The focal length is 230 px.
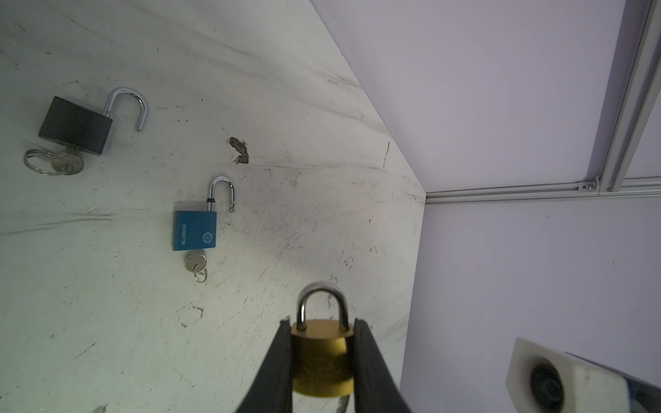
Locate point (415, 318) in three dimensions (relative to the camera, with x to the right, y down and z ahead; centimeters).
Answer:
(26.0, 31.1, 66.9)

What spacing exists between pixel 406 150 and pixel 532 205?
35.9cm

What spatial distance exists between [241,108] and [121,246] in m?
0.18

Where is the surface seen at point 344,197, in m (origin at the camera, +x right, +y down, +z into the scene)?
(0.035, -0.011, 0.422)

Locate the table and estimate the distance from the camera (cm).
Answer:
[107,321], 18.4 cm

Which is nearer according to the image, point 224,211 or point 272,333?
point 224,211

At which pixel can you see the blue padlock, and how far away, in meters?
(195, 230), 0.222 meters

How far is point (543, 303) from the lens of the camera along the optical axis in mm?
526

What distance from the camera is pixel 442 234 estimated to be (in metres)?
0.72

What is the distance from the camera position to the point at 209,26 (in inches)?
9.94

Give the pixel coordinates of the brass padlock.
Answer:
[324, 360]

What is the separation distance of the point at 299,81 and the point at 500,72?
0.35m

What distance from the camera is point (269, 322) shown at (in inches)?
11.65

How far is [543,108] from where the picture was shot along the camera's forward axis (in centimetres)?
43.6

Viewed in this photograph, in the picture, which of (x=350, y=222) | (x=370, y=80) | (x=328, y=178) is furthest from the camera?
(x=370, y=80)

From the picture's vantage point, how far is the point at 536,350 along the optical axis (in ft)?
0.36

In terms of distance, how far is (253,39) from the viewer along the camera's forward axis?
0.29 metres

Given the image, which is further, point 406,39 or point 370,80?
point 370,80

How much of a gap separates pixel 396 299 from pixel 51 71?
62.7cm

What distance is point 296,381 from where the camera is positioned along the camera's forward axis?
0.07 metres
